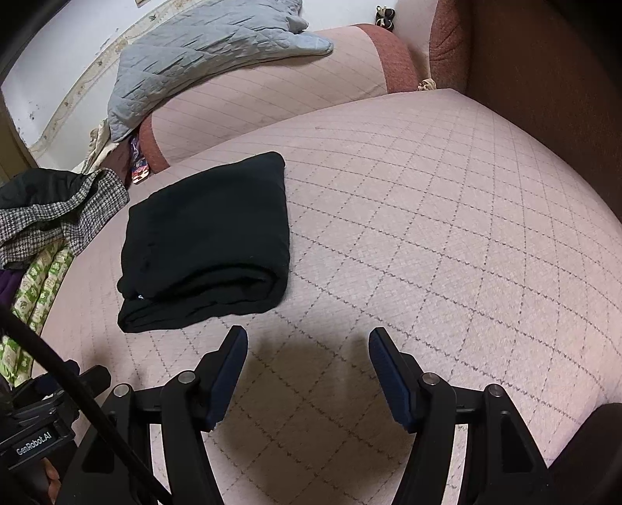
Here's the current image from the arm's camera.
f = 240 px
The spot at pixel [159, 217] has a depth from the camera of 8 inches.
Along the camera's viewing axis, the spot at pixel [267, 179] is 9 inches out.
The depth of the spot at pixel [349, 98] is 18 inches.
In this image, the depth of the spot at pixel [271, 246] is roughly 6 inches.
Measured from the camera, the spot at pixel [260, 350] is 6 inches away.
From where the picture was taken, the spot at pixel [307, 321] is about 6 inches away.
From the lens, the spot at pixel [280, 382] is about 5 inches away.
